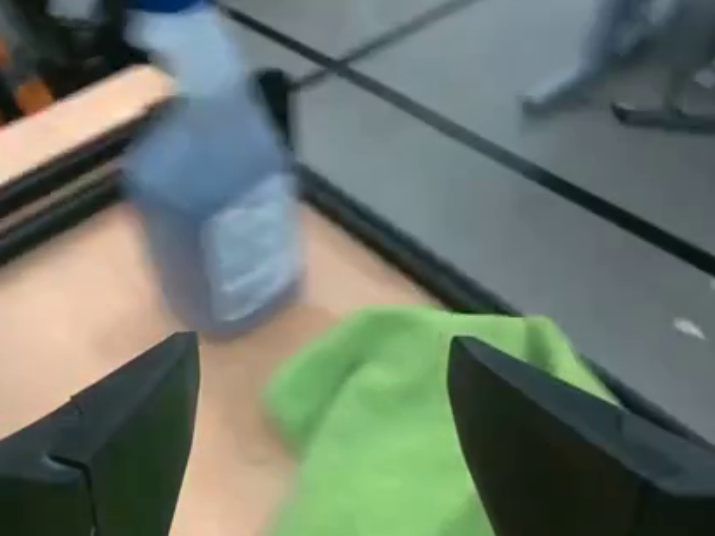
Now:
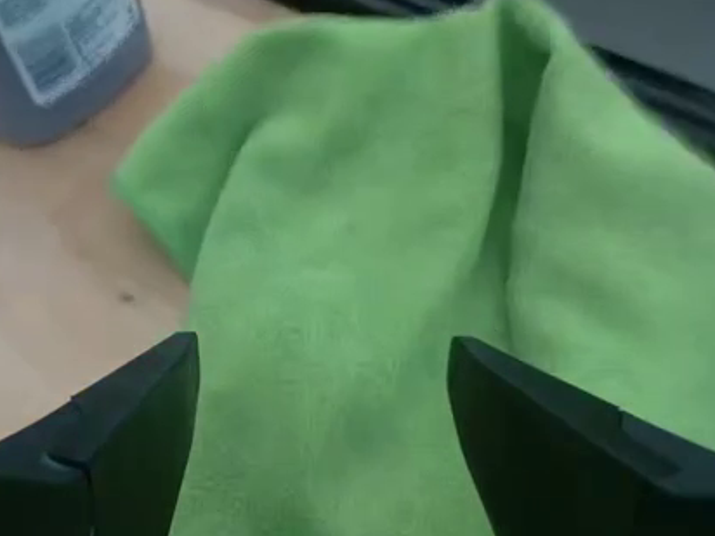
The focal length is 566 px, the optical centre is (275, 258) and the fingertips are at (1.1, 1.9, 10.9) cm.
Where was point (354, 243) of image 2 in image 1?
[410, 462]
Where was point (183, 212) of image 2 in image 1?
[305, 411]
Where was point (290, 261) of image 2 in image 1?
[367, 464]
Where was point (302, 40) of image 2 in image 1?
[397, 319]
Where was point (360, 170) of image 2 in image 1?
[421, 412]
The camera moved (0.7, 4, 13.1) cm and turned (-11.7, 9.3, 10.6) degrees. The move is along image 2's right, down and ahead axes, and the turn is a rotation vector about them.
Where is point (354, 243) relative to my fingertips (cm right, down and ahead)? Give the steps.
Match in image 1: (410, 462)
Lens distortion: small
With the camera's turn undone = (410, 462) rotated by (11.7, -9.3, -10.6) degrees = (334, 318)
Shift in y = 318 - 243 = 75 px
Pixels from centre = 318 - 258 = 60 px
Depth = (focal length * move down - pixels from centre * move ahead) / shift = (566 * 4 - 60 * 13.1) / 75 = (2264 - 786) / 75 = 1478 / 75 = 19.7 cm
Right of the camera = (x - centre x) * depth / focal length = (354 - 275) * 19.7 / 566 = 2.7 cm
Down from the camera = (y - centre y) * depth / focal length = (243 - 258) * 19.7 / 566 = -0.5 cm
Offset = (right, down, depth) - fingertips = (2.7, -0.5, 19.7) - (1.1, 1.9, 10.9) = (1.6, -2.4, 8.8) cm
Between the fingers? no
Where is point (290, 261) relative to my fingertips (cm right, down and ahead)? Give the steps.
Match in image 1: (367, 464)
Lens distortion: small
With the camera's turn undone = (367, 464) rotated by (11.7, -9.3, -10.6) degrees = (296, 328)
Shift in y = 328 - 261 = 67 px
Pixels from centre = 328 - 258 = 70 px
Depth = (focal length * move down - pixels from centre * move ahead) / shift = (566 * 4 - 70 * 13.1) / 67 = (2264 - 917) / 67 = 1347 / 67 = 20.1 cm
Right of the camera = (x - centre x) * depth / focal length = (290 - 275) * 20.1 / 566 = 0.5 cm
Down from the camera = (y - centre y) * depth / focal length = (261 - 258) * 20.1 / 566 = 0.1 cm
Offset = (right, down, depth) - fingertips = (0.5, 0.1, 20.1) - (1.1, 1.9, 10.9) = (-0.6, -1.8, 9.2) cm
Between the fingers? no
